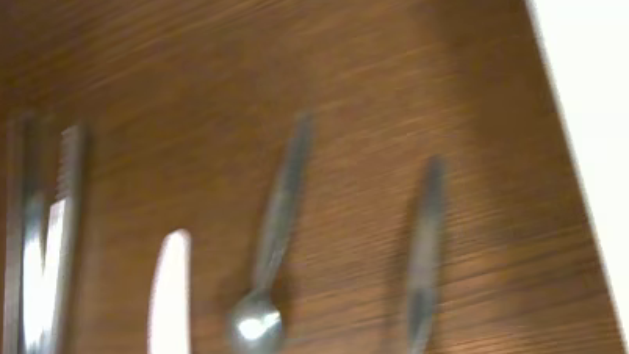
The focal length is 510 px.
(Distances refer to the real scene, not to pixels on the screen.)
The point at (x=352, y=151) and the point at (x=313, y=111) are 28 millimeters apart.
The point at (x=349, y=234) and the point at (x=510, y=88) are 96 millimeters apart.
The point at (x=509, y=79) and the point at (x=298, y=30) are 102 millimeters apart.
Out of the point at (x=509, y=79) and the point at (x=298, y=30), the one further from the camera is the point at (x=298, y=30).
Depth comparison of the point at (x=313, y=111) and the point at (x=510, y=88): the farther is the point at (x=313, y=111).
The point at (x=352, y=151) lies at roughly 240 millimeters from the camera.
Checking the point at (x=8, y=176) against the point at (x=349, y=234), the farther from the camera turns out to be the point at (x=8, y=176).
